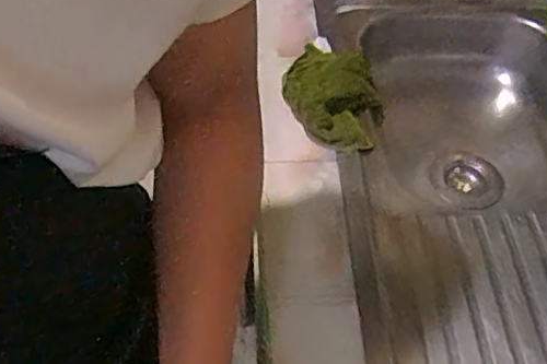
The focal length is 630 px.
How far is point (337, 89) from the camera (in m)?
0.855
